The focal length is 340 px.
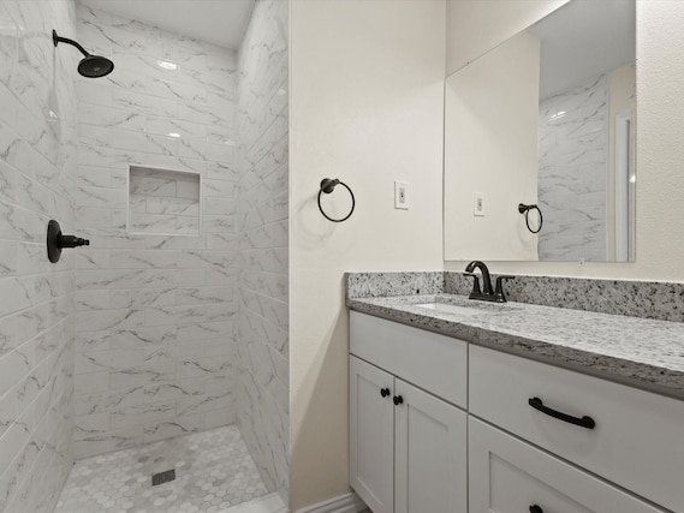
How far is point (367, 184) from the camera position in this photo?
150 cm

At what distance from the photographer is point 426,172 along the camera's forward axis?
166cm

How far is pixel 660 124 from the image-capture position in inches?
41.1

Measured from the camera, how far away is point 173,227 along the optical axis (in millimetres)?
2232

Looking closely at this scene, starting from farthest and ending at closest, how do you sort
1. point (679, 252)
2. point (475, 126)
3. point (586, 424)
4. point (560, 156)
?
point (475, 126) > point (560, 156) > point (679, 252) > point (586, 424)

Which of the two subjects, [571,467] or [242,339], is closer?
[571,467]

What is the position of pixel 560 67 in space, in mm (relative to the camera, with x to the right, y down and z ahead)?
(822, -711, 1304)

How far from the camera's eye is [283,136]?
141cm

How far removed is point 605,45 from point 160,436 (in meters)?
2.89

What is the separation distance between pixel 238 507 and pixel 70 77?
2.24 meters

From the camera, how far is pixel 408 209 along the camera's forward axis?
1614 millimetres

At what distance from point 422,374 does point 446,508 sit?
37 centimetres

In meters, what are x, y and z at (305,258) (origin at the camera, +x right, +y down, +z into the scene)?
(-0.15, 0.01, 1.37)

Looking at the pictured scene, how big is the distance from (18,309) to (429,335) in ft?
4.07

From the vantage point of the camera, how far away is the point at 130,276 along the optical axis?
2069 mm

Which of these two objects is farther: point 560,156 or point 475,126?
point 475,126

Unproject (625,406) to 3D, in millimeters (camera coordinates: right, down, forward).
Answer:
(493, 261, 605)

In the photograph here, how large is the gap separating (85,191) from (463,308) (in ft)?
6.98

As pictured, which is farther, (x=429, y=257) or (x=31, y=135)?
(x=429, y=257)

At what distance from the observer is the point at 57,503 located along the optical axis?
60.9 inches

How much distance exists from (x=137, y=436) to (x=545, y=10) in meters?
2.95

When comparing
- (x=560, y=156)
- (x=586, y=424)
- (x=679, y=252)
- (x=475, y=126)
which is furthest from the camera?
(x=475, y=126)

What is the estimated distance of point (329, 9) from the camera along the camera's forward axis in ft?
4.68
